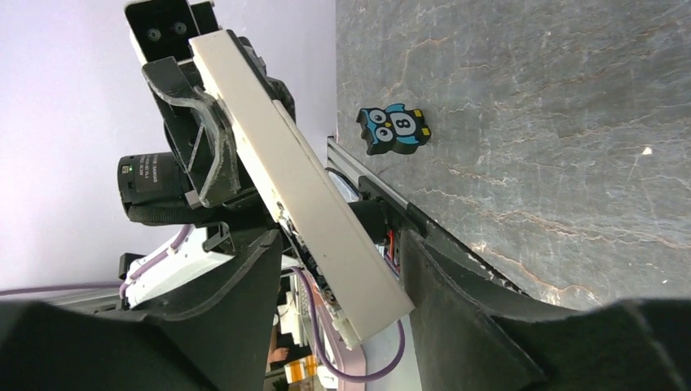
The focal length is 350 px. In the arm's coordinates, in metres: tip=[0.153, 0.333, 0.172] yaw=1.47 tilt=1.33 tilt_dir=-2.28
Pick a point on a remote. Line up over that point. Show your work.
Remote: at (281, 175)
Spot straight below the gripper: (618, 201)
Gap right in the image ≈ 0.005 m, after correcting for the viewing angle (in raw pixels, the point is left of the landing spot)
Gap up in the image ≈ 0.030 m
Image right, in the arm's axes = (cos(yaw), sin(yaw)) = (cos(1.47), sin(1.47)) = (0.101, 0.995)
Image up, in the arm's axes = (-sin(yaw), cos(yaw)) = (-0.995, 0.101)
Move = gap right × image right + gap up × image up = 0.005 × (0.101, 0.995) + 0.030 × (-0.995, 0.101) = (-0.029, 0.008) m
Goal = tip + move = (0.153, 0.333) + (-0.029, 0.008) = (0.124, 0.341) m
Length of the move = √((-0.029)² + 0.008²) = 0.030 m
Already lined up (within 0.02 m)? 0.030 ≥ 0.02, so no
